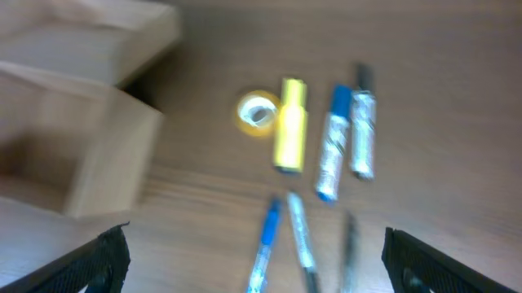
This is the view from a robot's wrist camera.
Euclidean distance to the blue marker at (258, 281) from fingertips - 0.256 metres
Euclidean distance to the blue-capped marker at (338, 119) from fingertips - 0.249 metres
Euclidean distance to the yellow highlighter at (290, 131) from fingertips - 0.233 metres
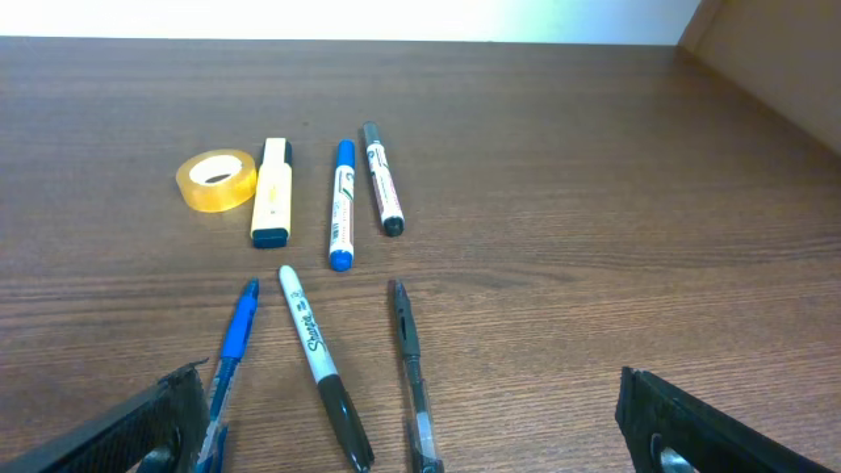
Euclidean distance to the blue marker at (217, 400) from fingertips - 0.168 metres
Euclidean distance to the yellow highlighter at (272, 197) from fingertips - 0.248 metres
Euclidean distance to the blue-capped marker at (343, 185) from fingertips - 0.252 metres
